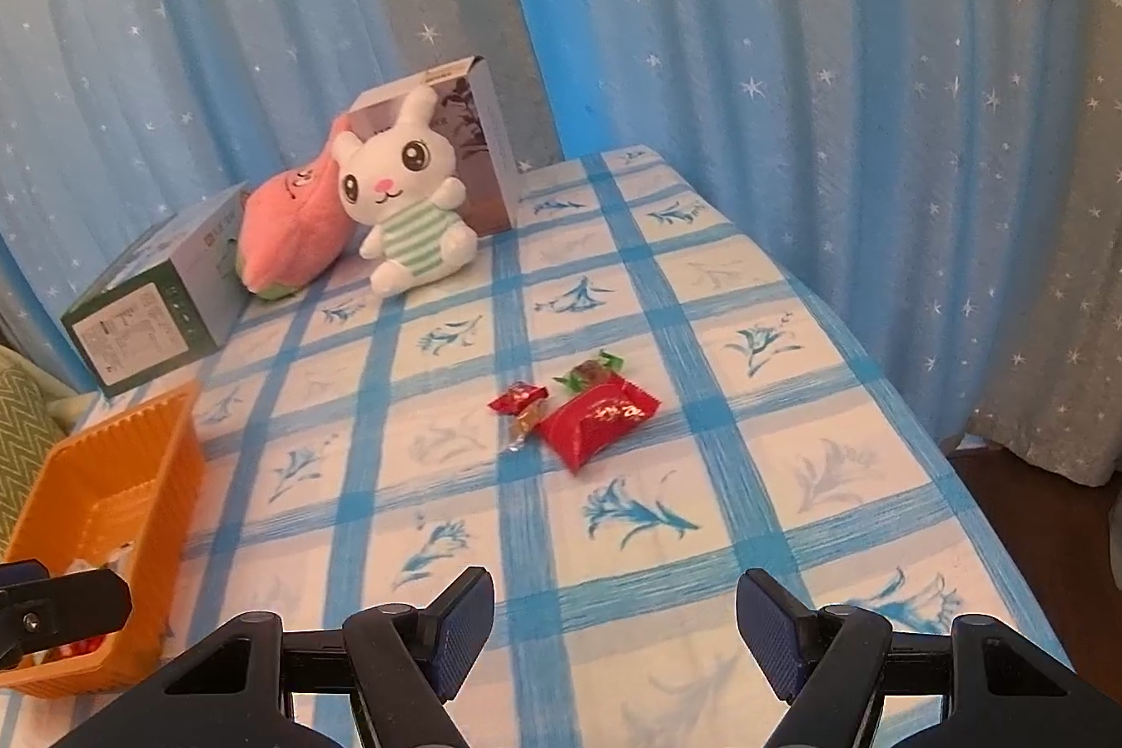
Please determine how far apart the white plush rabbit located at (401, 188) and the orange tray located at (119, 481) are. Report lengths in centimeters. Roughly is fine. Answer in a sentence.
The actual distance between the white plush rabbit located at (401, 188) and the orange tray located at (119, 481) is close to 39 cm.
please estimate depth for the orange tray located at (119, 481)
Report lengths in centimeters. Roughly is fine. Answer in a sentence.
The camera sees the orange tray located at (119, 481) at a depth of 44 cm.
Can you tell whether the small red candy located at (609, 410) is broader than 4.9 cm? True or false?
False.
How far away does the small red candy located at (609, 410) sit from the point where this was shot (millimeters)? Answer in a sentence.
In this image, the depth of the small red candy located at (609, 410) is roughly 370 mm.
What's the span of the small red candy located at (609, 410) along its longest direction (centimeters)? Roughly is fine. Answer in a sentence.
At its longest, the small red candy located at (609, 410) measures roughly 6 cm.
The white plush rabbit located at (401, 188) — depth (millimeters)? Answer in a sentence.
In camera coordinates, the white plush rabbit located at (401, 188) has a depth of 519 mm.
